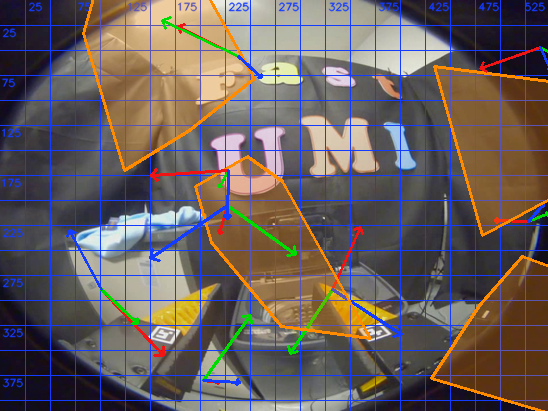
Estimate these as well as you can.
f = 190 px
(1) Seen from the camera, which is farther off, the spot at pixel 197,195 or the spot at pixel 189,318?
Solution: The spot at pixel 197,195
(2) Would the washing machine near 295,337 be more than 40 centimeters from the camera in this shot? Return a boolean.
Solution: False
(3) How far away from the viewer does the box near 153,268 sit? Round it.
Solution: 23 centimeters
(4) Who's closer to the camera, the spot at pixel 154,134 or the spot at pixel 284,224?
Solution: The spot at pixel 284,224
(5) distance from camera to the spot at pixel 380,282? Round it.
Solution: 39 centimeters
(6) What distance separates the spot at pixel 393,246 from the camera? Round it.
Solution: 70 centimeters
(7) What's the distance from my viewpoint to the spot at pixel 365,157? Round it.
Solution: 72 centimeters
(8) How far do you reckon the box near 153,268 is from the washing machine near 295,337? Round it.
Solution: 29 centimeters
